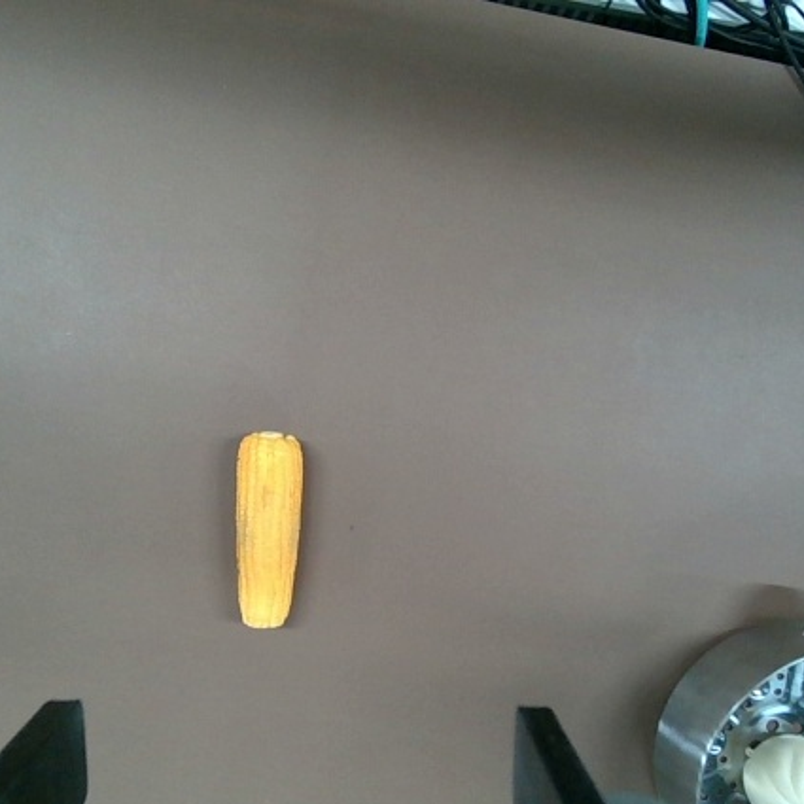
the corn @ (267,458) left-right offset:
2.0 inches to the left
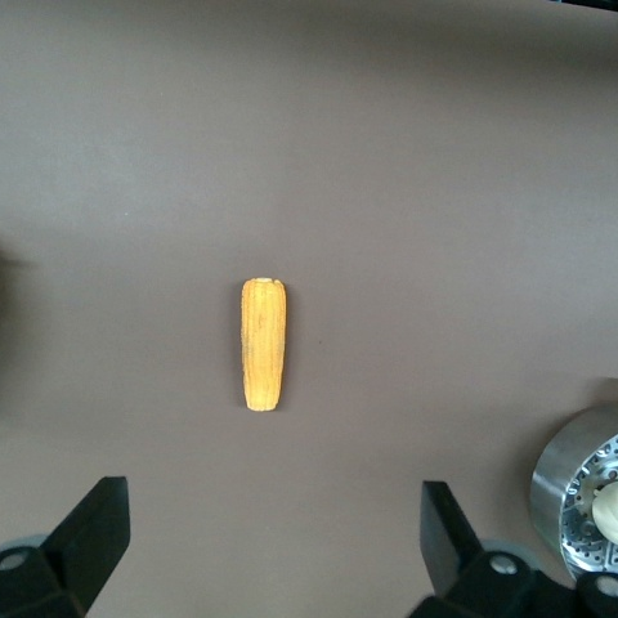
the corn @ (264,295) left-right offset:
1.5 inches to the left
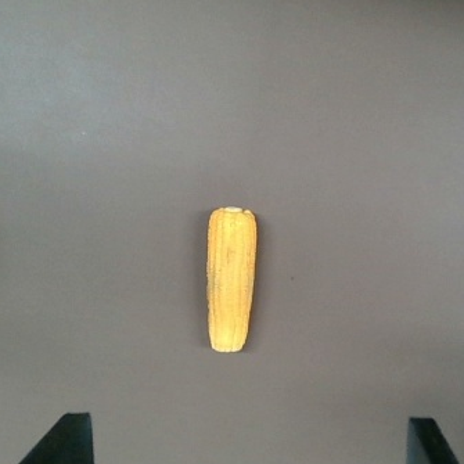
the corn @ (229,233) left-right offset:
1.9 inches to the left
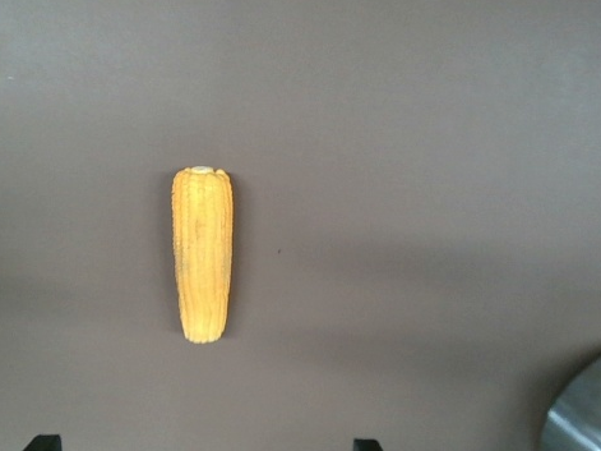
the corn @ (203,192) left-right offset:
0.8 inches to the left
